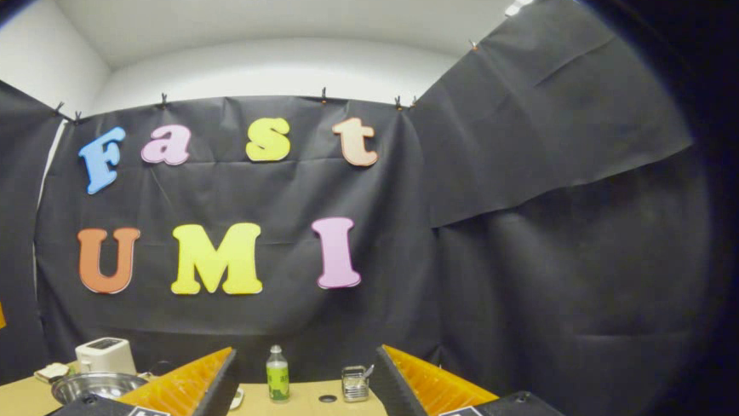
What depth does the camera see the green bottle at (x=276, y=375) at? 23 inches.
If you measured from the camera, would the surface at (x=260, y=49) or the metal holder at (x=357, y=382) be closer? The metal holder at (x=357, y=382).
Less than 43 inches from the camera: is that where the surface at (x=376, y=401) is? Reply YES or NO. YES.
